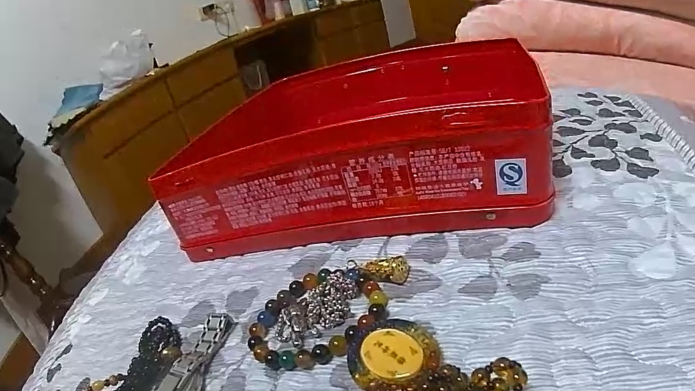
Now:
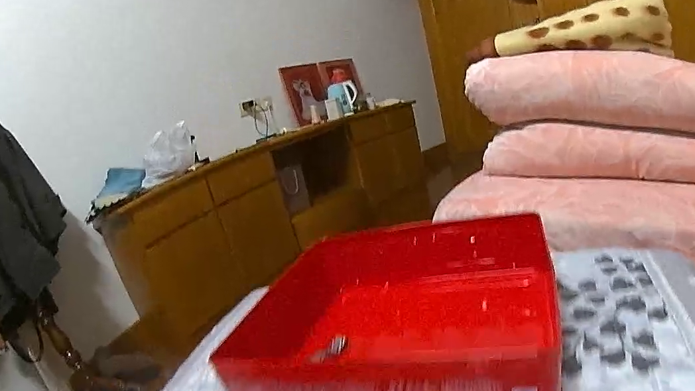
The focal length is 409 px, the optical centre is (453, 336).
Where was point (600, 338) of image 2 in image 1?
[590, 150]
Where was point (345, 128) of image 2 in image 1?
[310, 23]
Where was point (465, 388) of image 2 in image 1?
[438, 159]
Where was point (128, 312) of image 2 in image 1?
[90, 228]
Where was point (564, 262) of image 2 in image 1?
hidden
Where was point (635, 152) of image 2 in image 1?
[616, 27]
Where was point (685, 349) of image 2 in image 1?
[685, 166]
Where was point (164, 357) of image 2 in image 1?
hidden
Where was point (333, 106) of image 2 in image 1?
[297, 2]
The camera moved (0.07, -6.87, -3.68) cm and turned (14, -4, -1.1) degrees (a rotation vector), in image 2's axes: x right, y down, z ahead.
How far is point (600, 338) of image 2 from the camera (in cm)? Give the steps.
In image 1: (590, 150)
Lens distortion: too large to triangulate
Estimated depth ≈ 31.3 cm
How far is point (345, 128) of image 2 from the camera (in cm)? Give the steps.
In image 1: (310, 23)
Lens distortion: too large to triangulate
Estimated depth ≈ 204.9 cm
